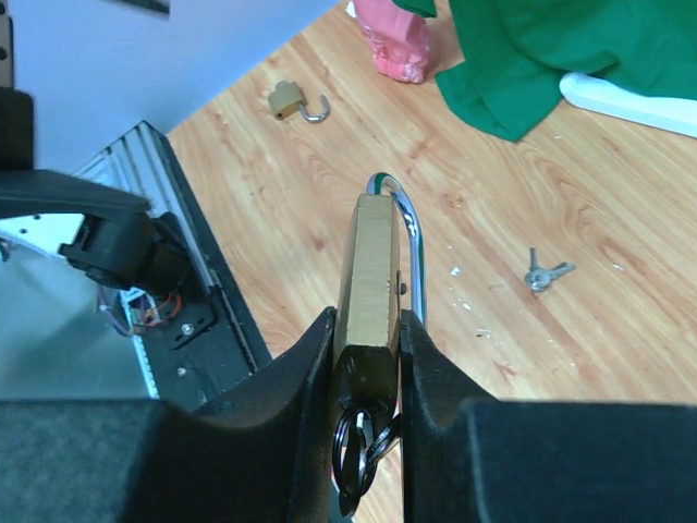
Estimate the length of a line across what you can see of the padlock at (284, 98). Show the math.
Actual size ≈ 5.0 cm
Edges: (270, 107), (300, 89)
Size in the image = √((300 − 270)² + (107 − 89)²) = 35 px
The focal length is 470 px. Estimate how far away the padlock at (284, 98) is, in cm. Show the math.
Distance from the camera = focal length × actual size ÷ size in the image = 470 × 5.0 ÷ 35 = 67.1 cm
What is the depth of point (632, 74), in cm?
47.3
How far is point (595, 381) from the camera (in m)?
0.424
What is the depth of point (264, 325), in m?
0.554
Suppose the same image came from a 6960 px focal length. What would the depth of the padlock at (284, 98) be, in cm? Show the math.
Distance from the camera = focal length × actual size ÷ size in the image = 6960 × 5.0 ÷ 35 = 994.3 cm
